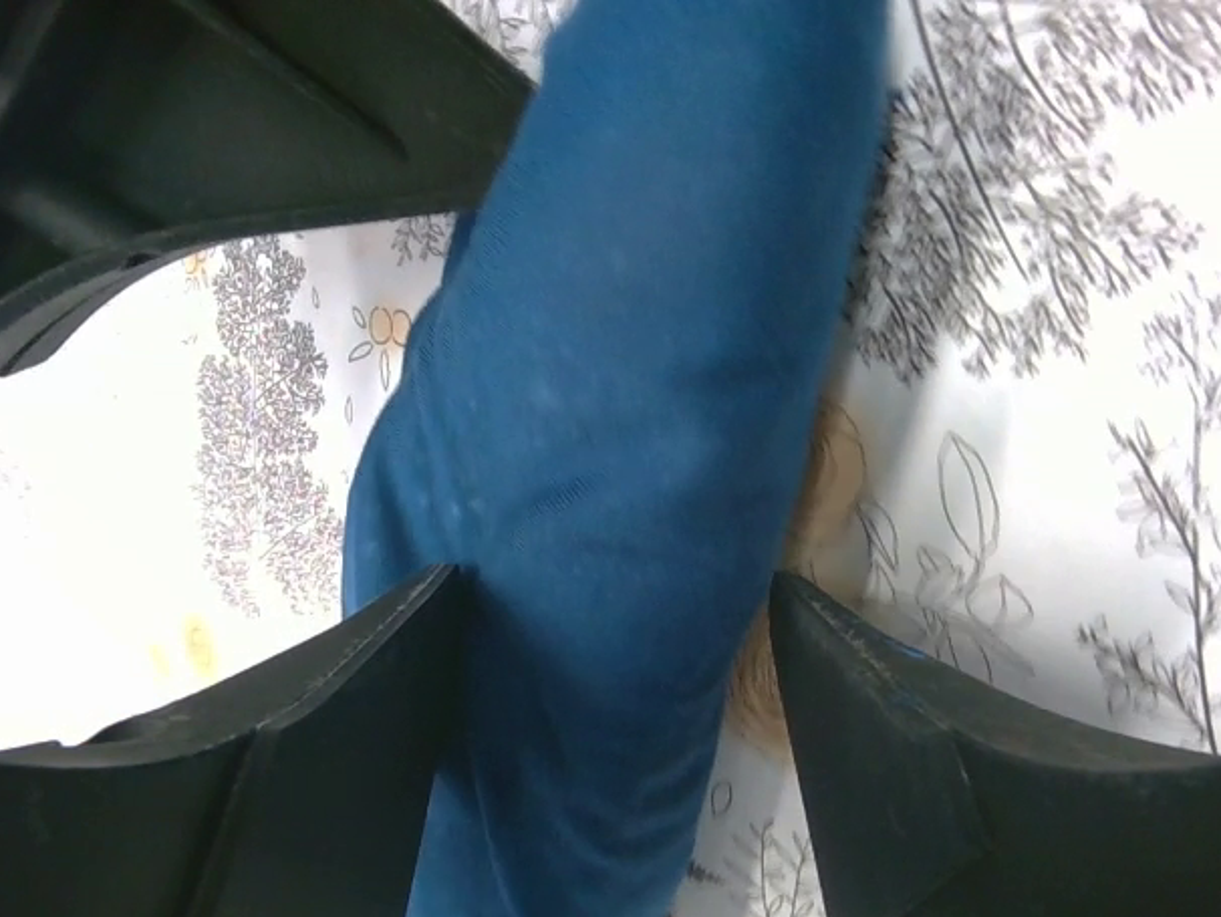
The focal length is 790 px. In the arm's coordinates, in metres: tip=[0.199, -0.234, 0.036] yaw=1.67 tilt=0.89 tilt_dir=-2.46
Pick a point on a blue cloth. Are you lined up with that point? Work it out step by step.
Blue cloth: pixel (589, 438)
Spot straight below the gripper: (613, 586)
Gap right in the image: about 0.011 m, after correcting for the viewing angle (in raw pixels, the point is left of the landing spot)
Gap up in the image: about 0.031 m
Image right, in the arm's axes = (cos(yaw), sin(yaw)) = (cos(1.67), sin(1.67)) = (-0.099, 0.995)
Image up, in the arm's axes = (-sin(yaw), cos(yaw)) = (-0.995, -0.099)
Move = gap right * image right + gap up * image up = 0.011 * (-0.099, 0.995) + 0.031 * (-0.995, -0.099) = (-0.032, 0.008) m
New position = tip + move = (0.199, -0.234) + (-0.032, 0.008) = (0.167, -0.226) m
Distance to move = sqrt((-0.032)^2 + 0.008^2) = 0.033 m
Lined up (within 0.02 m)? 0.033 >= 0.02, so no
